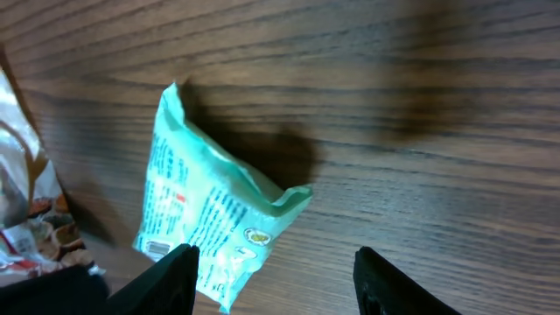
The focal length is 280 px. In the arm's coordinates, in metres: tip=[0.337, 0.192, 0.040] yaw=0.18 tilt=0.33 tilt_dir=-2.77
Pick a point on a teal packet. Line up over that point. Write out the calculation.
Teal packet: pixel (219, 209)
Going straight down, the gripper lands at: (297, 213)
Error right in the image: about -0.034 m
Error up in the image: about -0.002 m
Image right, in the arm's axes = (cos(yaw), sin(yaw)) = (cos(0.18), sin(0.18)) = (0.984, 0.179)
Image up, in the arm's axes = (-sin(yaw), cos(yaw)) = (-0.179, 0.984)
Move = error right * image right + error up * image up = -0.034 * (0.984, 0.179) + (-0.002) * (-0.179, 0.984) = (-0.033, -0.008) m
Target = tip + move = (0.337, 0.192) + (-0.033, -0.008) = (0.304, 0.184) m
Length of the move = sqrt((-0.033)^2 + (-0.008)^2) = 0.034 m
Lined up to begin with (within 0.02 m)? 0.034 >= 0.02, so no
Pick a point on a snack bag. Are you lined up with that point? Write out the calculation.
Snack bag: pixel (41, 244)
Going straight down, the gripper lands at: (297, 213)
Error right in the image: about -0.186 m
Error up in the image: about -0.075 m
Image right, in the arm's axes = (cos(yaw), sin(yaw)) = (cos(0.18), sin(0.18)) = (0.984, 0.179)
Image up, in the arm's axes = (-sin(yaw), cos(yaw)) = (-0.179, 0.984)
Move = error right * image right + error up * image up = -0.186 * (0.984, 0.179) + (-0.075) * (-0.179, 0.984) = (-0.170, -0.107) m
Target = tip + move = (0.337, 0.192) + (-0.170, -0.107) = (0.167, 0.085) m
Length of the move = sqrt((-0.170)^2 + (-0.107)^2) = 0.201 m
Lined up (within 0.02 m)? 0.201 >= 0.02, so no
